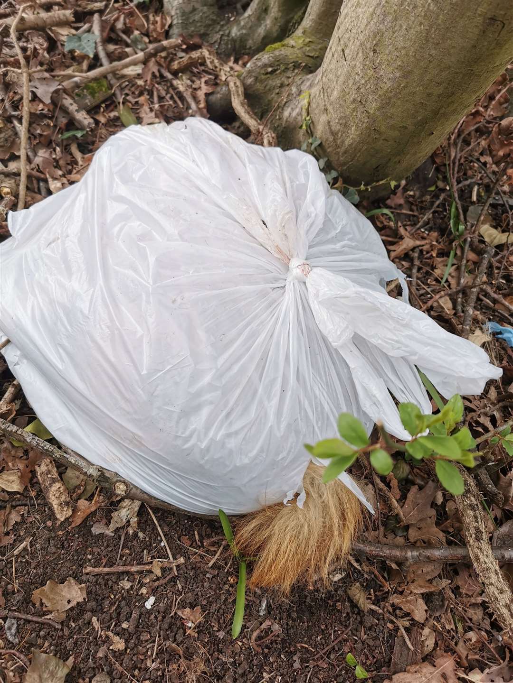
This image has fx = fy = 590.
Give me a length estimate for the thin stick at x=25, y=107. I'd put the thin stick at x=25, y=107 at 258 mm.
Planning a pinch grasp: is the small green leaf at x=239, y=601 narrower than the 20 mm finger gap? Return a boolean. True
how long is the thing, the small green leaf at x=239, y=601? Looks like 76 mm.
